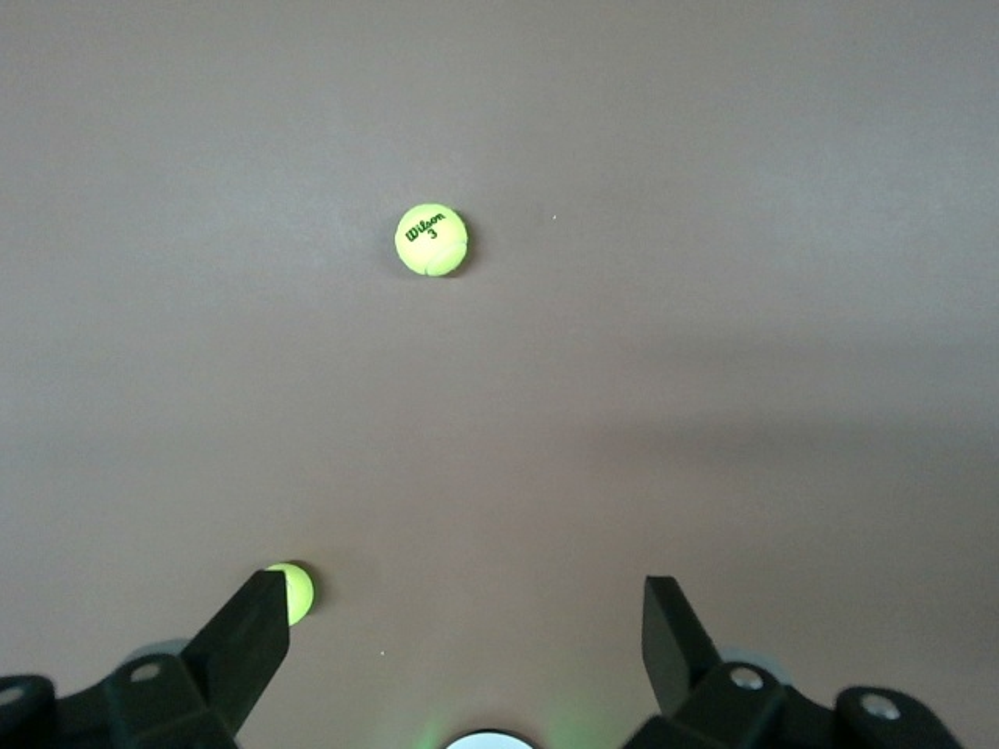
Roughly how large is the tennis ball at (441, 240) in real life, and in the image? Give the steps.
True span ≈ 6.8 cm
Endpoints: (395, 240), (467, 240)
Span in pixels = 467 - 395 = 72 px
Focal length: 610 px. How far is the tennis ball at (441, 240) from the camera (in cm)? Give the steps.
Depth = focal length × true span / span in pixels = 610 × 6.8 / 72 = 57.6 cm
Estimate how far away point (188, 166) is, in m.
0.62
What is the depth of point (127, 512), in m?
0.69
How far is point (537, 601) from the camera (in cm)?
68.8
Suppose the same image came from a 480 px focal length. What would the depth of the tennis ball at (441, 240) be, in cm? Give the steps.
Depth = focal length × true span / span in pixels = 480 × 6.8 / 72 = 45.3 cm
